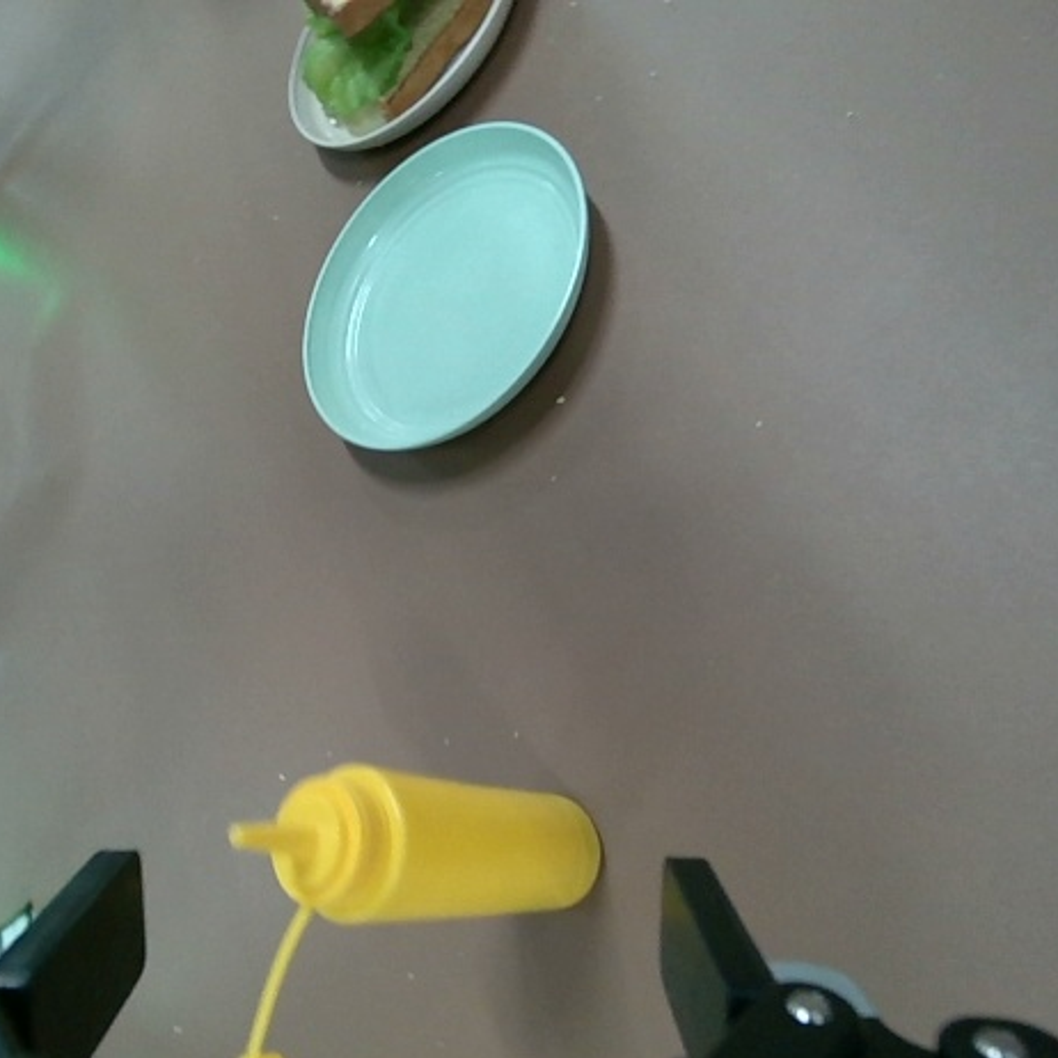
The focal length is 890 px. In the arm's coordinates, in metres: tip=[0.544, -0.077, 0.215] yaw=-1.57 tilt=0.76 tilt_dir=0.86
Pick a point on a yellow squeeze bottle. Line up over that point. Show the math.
Yellow squeeze bottle: at (443, 846)
Where the gripper would land: (775, 870)
Gap right in the image ≈ -0.068 m
Gap up in the image ≈ 0.008 m
Image right, in the arm's axes = (cos(yaw), sin(yaw)) = (cos(-1.57), sin(-1.57)) = (0.001, -1.000)
Image up, in the arm's axes = (-sin(yaw), cos(yaw)) = (1.000, 0.001)
Move = gap right × image right + gap up × image up = -0.068 × (0.001, -1.000) + 0.008 × (1.000, 0.001) = (0.008, 0.068) m
Target = tip + move = (0.544, -0.077) + (0.008, 0.068) = (0.552, -0.009) m
Distance to move = √(0.008² + 0.068²) = 0.068 m
Lined up to begin with (within 0.02 m)? 0.068 ≥ 0.02, so no
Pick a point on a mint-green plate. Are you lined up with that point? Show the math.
Mint-green plate: at (445, 285)
Where the gripper would land: (775, 870)
Gap right in the image ≈ -0.150 m
Gap up in the image ≈ 0.325 m
Image right, in the arm's axes = (cos(yaw), sin(yaw)) = (cos(-1.57), sin(-1.57)) = (0.001, -1.000)
Image up, in the arm's axes = (-sin(yaw), cos(yaw)) = (1.000, 0.001)
Move = gap right × image right + gap up × image up = -0.150 × (0.001, -1.000) + 0.325 × (1.000, 0.001) = (0.325, 0.150) m
Target = tip + move = (0.544, -0.077) + (0.325, 0.150) = (0.869, 0.073) m
Distance to move = √(0.325² + 0.150²) = 0.358 m
Lined up (within 0.02 m)? 0.358 ≥ 0.02, so no
